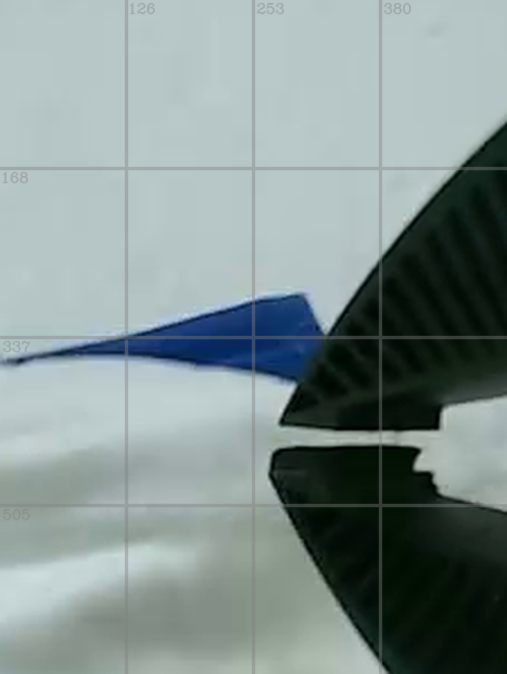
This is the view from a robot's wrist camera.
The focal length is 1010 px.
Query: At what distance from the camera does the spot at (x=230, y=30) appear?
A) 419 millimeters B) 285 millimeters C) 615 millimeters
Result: B
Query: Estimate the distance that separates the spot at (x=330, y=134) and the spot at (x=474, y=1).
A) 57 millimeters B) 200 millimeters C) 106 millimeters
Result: A
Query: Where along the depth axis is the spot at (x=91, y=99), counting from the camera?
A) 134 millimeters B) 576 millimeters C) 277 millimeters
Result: C
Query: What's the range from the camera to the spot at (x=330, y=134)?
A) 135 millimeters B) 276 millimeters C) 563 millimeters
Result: B
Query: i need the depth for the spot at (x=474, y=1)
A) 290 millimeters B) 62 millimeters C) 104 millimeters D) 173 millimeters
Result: A
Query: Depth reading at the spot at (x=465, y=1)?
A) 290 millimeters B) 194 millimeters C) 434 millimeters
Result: A
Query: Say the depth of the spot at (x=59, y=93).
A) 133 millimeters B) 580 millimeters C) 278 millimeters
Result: C
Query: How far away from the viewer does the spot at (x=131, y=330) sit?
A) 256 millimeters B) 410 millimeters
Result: A
